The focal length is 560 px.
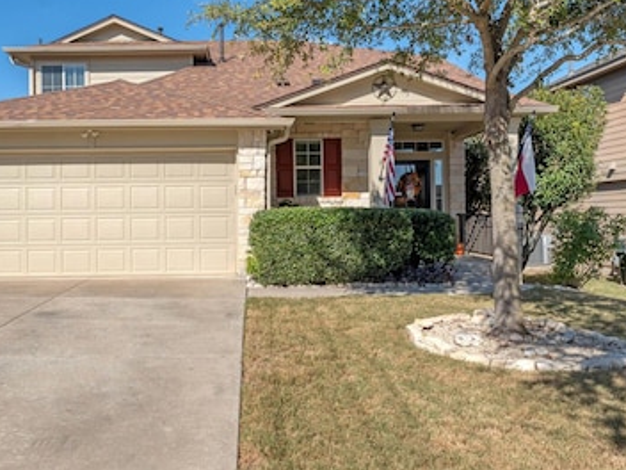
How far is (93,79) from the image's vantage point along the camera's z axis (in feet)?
54.0

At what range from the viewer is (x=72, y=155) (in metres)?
9.70

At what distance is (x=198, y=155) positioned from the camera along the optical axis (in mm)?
10027

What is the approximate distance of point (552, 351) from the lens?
556cm

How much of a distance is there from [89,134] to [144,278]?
2.80m

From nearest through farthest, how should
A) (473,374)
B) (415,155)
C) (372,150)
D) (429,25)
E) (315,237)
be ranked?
(473,374) → (429,25) → (315,237) → (372,150) → (415,155)

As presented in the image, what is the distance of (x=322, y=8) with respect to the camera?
609cm

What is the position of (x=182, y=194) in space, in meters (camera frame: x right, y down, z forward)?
(-2.41, -0.74, 10.00)

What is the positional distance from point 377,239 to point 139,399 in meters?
5.77

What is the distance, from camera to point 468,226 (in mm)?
15432

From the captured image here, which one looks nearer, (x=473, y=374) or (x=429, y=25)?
(x=473, y=374)

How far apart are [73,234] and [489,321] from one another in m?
7.22

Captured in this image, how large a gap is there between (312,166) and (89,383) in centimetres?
881

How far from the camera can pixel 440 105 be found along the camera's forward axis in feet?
38.7

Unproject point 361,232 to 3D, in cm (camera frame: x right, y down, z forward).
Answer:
(76, -5, 919)

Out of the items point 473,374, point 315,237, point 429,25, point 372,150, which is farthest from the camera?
point 372,150

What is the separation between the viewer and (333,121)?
12371 mm

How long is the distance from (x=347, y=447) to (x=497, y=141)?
3.96m

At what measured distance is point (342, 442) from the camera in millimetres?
3609

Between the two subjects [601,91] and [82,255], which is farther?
[601,91]

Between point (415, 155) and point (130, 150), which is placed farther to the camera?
point (415, 155)

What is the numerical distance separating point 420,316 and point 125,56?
1351 cm

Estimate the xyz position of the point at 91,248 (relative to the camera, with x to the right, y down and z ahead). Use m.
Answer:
(-4.05, 0.24, 9.80)
